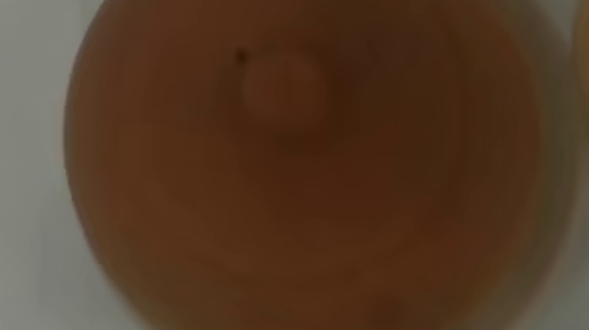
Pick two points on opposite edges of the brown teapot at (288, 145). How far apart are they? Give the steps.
True size ≈ 10.4 cm
Edge pixels: (73, 67), (558, 244)
Size in pixels = √((558 − 73)² + (244 − 67)²) = 516 px
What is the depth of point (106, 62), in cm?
20.5
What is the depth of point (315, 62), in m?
0.19
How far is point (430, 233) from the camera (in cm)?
20.4
